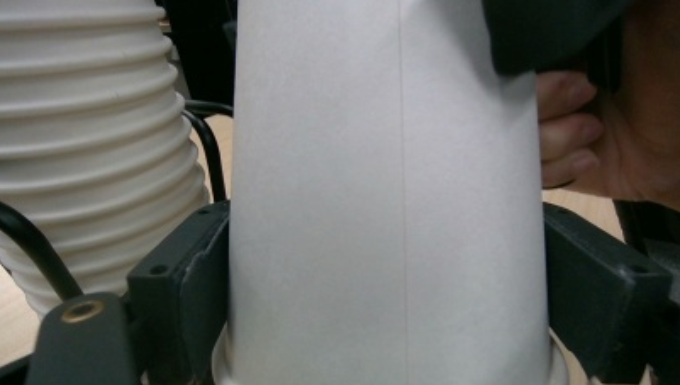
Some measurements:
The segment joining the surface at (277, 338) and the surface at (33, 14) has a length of 11.6 centimeters.
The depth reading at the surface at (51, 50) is 11.1 centimeters.
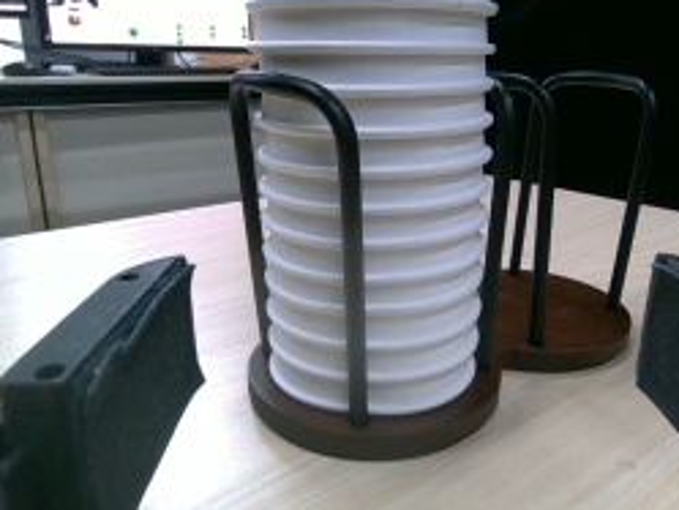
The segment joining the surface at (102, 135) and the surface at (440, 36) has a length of 142.4 centimeters.
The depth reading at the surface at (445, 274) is 20.5 centimeters.
